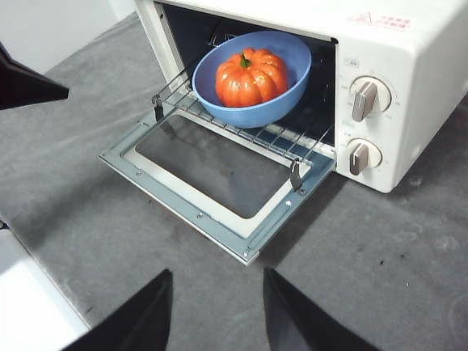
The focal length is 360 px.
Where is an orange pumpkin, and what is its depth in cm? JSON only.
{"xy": [251, 77], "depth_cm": 39.2}
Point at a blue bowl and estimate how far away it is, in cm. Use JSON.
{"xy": [287, 46], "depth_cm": 41.6}
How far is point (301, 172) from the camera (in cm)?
42.3
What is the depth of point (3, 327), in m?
0.440
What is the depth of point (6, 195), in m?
0.587
